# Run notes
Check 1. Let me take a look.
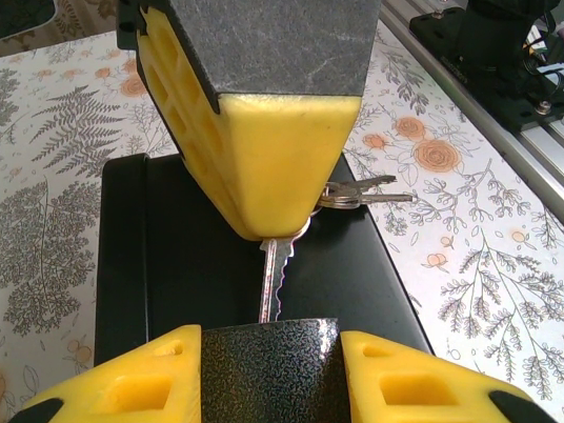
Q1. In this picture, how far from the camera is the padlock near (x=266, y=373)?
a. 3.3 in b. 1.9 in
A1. a

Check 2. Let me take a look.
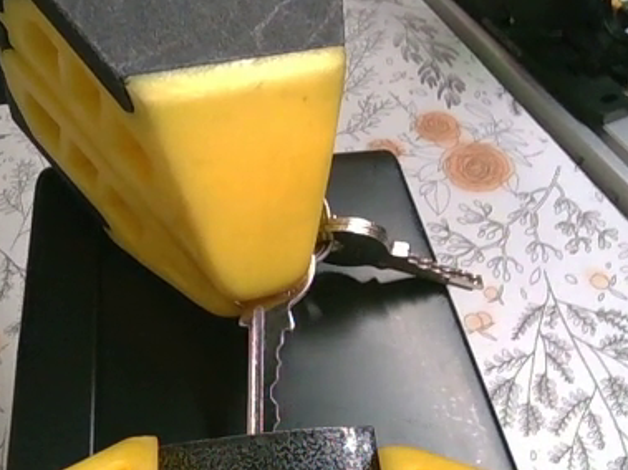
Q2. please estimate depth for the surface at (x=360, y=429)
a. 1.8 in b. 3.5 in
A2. b

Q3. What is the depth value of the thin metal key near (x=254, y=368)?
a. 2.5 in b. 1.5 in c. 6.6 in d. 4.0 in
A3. d

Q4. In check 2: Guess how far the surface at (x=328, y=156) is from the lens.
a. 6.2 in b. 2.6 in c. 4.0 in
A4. c

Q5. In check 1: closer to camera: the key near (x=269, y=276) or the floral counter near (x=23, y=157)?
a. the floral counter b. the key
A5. b

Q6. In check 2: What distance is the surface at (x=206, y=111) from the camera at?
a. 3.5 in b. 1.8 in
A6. a

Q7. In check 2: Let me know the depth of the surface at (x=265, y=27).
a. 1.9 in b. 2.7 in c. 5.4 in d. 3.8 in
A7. d

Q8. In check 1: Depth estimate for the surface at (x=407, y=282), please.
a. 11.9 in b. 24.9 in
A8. a

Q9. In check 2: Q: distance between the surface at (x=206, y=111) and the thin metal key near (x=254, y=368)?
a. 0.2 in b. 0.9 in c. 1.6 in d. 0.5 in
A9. c

